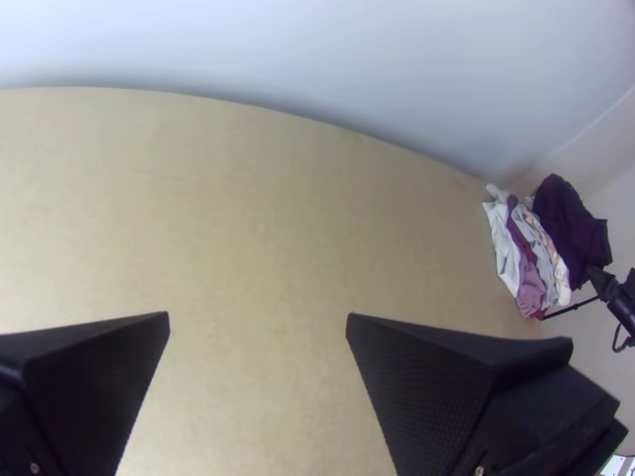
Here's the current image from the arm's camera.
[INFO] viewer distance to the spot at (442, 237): 0.506 m
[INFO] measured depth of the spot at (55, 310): 0.185 m
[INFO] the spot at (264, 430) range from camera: 0.241 m
